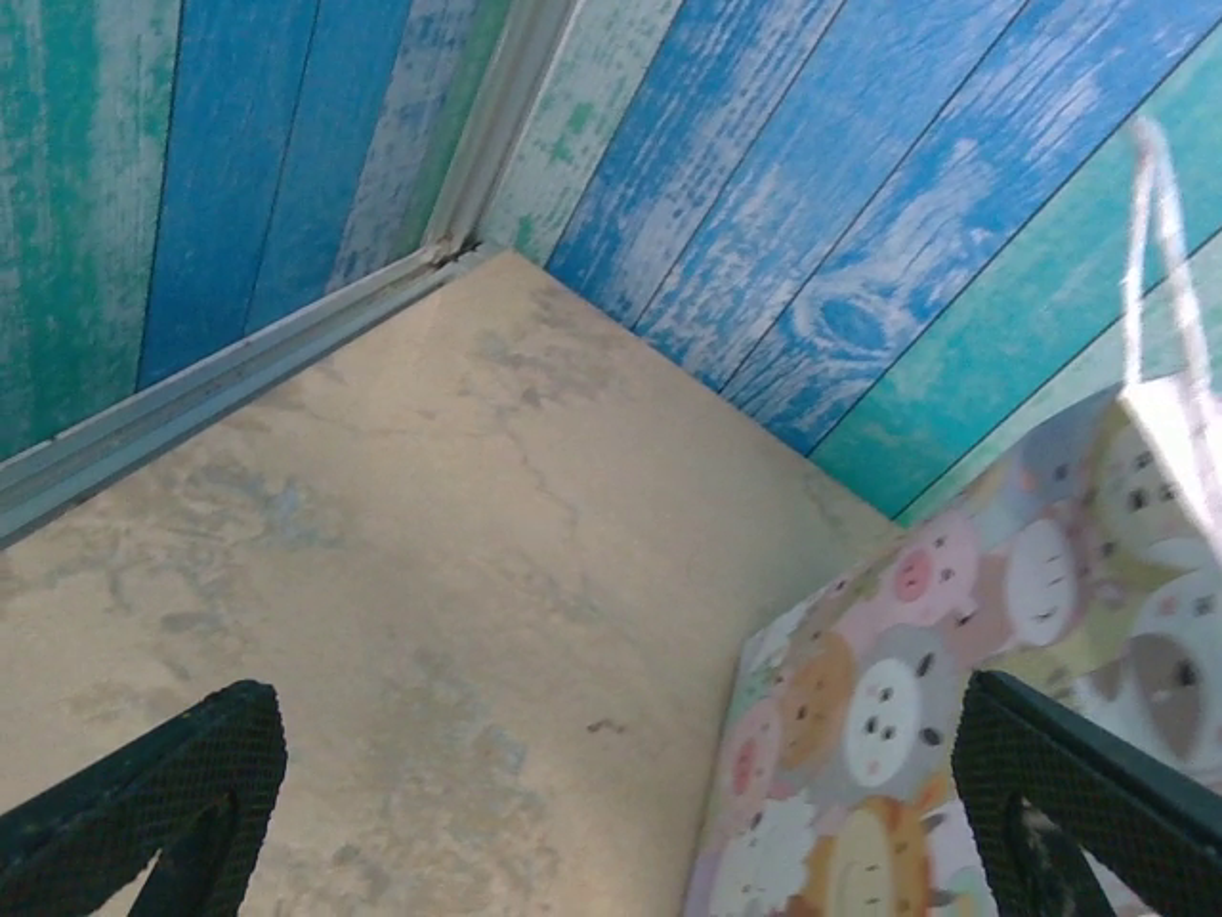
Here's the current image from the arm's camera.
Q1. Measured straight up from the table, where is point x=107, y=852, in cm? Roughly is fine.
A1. 24 cm

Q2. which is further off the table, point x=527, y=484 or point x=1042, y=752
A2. Point x=1042, y=752

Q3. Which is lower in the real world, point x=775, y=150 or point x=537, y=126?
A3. Point x=537, y=126

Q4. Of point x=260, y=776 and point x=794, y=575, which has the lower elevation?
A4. Point x=794, y=575

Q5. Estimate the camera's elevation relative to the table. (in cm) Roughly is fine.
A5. 33 cm

